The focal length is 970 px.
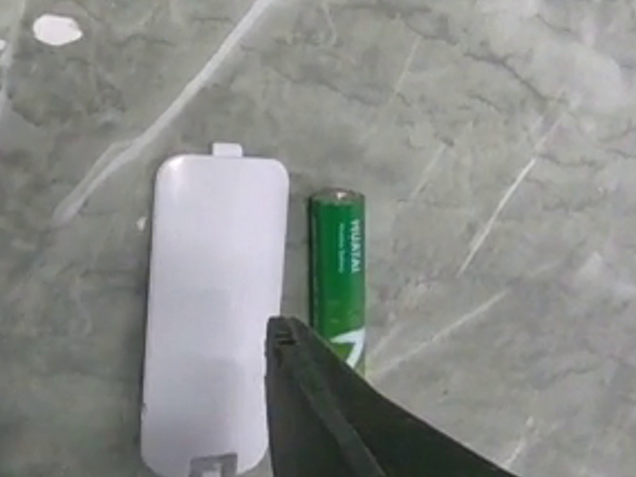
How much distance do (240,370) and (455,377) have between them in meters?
0.059

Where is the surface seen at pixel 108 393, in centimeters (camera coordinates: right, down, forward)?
(-4.0, 2.9, 17.9)

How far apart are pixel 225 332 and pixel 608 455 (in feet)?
0.410

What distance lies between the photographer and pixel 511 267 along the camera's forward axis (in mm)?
230

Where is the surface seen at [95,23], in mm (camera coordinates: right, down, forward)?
(-38, -37, 162)

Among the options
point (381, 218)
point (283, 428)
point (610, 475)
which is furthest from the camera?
point (610, 475)

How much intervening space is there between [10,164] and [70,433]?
52 mm

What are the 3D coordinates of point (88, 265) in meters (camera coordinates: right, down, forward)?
(-0.042, 0.005, 0.171)

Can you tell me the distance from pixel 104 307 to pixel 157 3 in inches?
2.19

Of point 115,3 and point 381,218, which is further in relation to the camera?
point 381,218

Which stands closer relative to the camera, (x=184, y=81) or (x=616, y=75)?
(x=184, y=81)

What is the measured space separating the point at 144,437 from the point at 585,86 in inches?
4.96

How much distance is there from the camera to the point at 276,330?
13.6cm

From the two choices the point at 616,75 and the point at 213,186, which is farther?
the point at 616,75

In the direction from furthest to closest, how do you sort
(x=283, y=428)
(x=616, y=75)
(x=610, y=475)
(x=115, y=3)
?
1. (x=610, y=475)
2. (x=616, y=75)
3. (x=115, y=3)
4. (x=283, y=428)

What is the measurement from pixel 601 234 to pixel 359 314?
0.252 feet

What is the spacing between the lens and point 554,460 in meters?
0.253

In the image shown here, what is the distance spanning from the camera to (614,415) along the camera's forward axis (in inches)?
10.34

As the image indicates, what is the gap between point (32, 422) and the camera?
6.76 inches

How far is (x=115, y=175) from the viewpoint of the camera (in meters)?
0.170

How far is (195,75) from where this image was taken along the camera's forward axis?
175 mm

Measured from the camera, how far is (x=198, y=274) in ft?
0.598

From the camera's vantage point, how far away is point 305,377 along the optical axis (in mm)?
113
